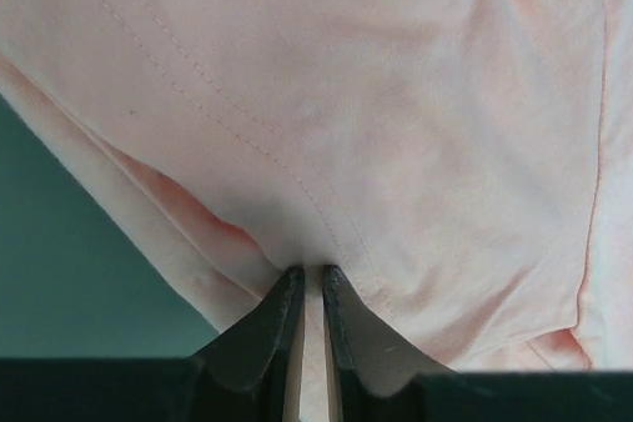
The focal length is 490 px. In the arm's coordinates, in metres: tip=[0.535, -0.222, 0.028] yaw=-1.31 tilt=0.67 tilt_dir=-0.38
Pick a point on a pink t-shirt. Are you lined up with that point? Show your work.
Pink t-shirt: at (402, 103)
Spot straight below the gripper: (308, 275)
Offset right in the picture ≈ 0.029 m
Offset up in the picture ≈ 0.050 m
Picture right, in the arm's axes = (cos(yaw), sin(yaw)) = (cos(-1.31), sin(-1.31)) = (0.258, -0.966)
Picture up, in the arm's axes = (-sin(yaw), cos(yaw)) = (0.966, 0.258)
Move = offset right × picture right + offset up × picture up = 0.029 × (0.258, -0.966) + 0.050 × (0.966, 0.258) = (0.056, -0.015) m
Target = tip + move = (0.535, -0.222) + (0.056, -0.015) = (0.591, -0.237) m
Distance to move = √(0.056² + (-0.015)²) = 0.058 m
Lined up (within 0.02 m)? 0.058 ≥ 0.02, so no
